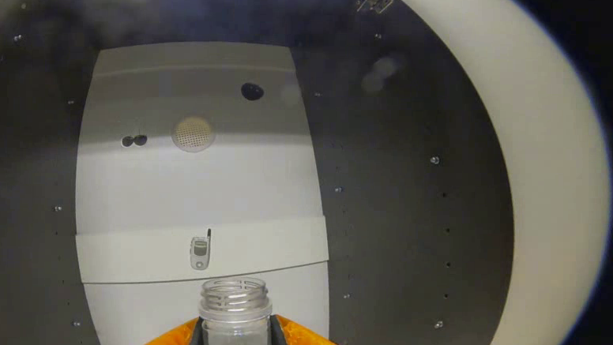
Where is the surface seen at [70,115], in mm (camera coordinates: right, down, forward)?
(-292, -102, 214)

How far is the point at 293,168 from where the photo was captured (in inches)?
13.60

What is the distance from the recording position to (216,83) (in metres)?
0.338

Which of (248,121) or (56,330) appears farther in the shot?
(248,121)

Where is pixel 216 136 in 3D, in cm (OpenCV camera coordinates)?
(-11.5, -5.7, 31.4)

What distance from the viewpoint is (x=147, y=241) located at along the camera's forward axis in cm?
23.7

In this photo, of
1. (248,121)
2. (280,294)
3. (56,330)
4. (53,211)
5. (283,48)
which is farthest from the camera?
(283,48)

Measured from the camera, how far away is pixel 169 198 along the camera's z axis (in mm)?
264

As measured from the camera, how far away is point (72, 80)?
20.7cm

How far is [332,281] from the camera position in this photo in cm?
32.0

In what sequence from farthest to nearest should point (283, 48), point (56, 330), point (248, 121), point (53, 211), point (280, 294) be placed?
1. point (283, 48)
2. point (248, 121)
3. point (280, 294)
4. point (53, 211)
5. point (56, 330)

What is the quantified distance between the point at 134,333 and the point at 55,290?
12.4 cm

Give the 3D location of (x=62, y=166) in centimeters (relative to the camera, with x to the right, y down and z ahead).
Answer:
(-27.8, -2.2, 19.2)

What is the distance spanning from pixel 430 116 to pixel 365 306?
0.236 meters

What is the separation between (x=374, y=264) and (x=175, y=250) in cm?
22.6

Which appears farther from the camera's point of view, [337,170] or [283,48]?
[283,48]

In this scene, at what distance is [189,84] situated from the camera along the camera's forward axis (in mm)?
322

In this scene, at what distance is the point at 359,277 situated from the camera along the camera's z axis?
0.880ft

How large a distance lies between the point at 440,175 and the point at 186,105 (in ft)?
1.029

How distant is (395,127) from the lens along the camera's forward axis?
225 mm

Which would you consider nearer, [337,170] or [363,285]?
[363,285]

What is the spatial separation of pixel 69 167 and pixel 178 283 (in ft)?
0.723

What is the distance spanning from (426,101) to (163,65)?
0.356 metres
